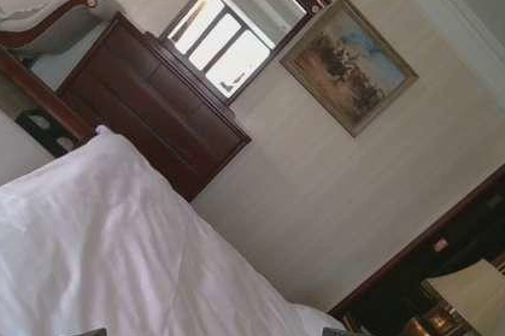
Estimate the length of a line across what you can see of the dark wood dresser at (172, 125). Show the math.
Physical span ≈ 112.7 cm
Endpoints: (89, 52), (220, 167)
Span in pixels = √((220 − 89)² + (167 − 52)²) = 174 px
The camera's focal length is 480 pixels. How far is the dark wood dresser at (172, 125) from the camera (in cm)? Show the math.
Distance from the camera = focal length × physical span ÷ span in pixels = 480 × 112.7 ÷ 174 = 310.9 cm
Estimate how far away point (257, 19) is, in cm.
330.4
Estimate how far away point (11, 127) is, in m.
1.555
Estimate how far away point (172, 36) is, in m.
3.352
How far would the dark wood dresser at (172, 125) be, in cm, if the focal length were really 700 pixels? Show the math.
Distance from the camera = focal length × physical span ÷ span in pixels = 700 × 112.7 ÷ 174 = 453.4 cm
